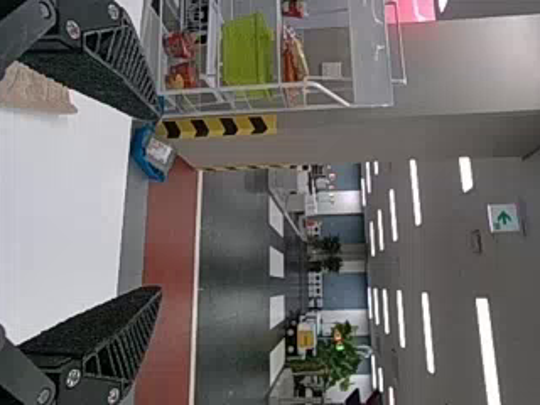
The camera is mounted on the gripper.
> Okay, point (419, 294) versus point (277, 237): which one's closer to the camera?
point (419, 294)
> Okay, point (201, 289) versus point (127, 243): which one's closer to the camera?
point (127, 243)
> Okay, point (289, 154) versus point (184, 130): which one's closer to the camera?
point (184, 130)
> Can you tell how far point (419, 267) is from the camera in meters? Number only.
6.43
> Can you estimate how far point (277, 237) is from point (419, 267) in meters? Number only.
2.89
